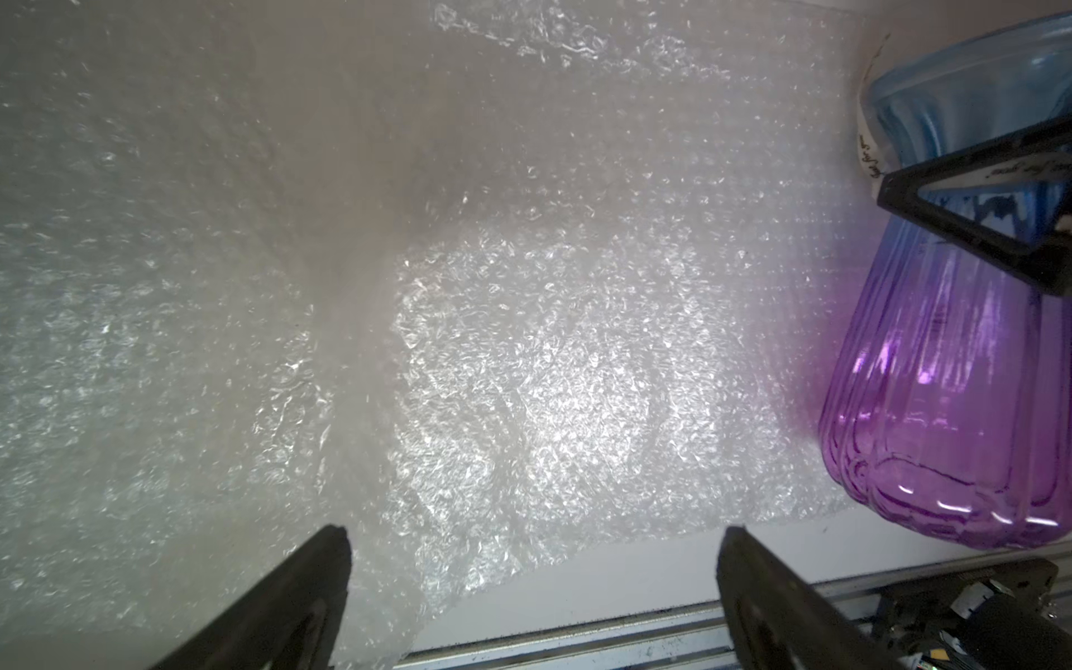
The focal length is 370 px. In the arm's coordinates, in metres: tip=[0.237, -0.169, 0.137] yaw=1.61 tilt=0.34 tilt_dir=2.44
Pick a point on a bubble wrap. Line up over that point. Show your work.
Bubble wrap: pixel (521, 348)
Going straight down, the gripper lands at: (484, 380)
Gap right in the picture ≈ 0.022 m
Gap up in the picture ≈ 0.017 m
Picture right, in the arm's axes = (cos(yaw), sin(yaw)) = (cos(1.61), sin(1.61)) = (-0.039, 0.999)
Picture up, in the arm's axes = (-sin(yaw), cos(yaw)) = (-0.999, -0.039)
Move = gap right · picture right + gap up · picture up = 0.022 · (-0.039, 0.999) + 0.017 · (-0.999, -0.039) = (-0.018, 0.021) m
Target = tip + move = (0.237, -0.169) + (-0.018, 0.021) = (0.219, -0.148) m
Distance to move = √((-0.018)² + 0.021²) = 0.028 m
Lined up before the move (within 0.02 m)? 0.028 ≥ 0.02, so no
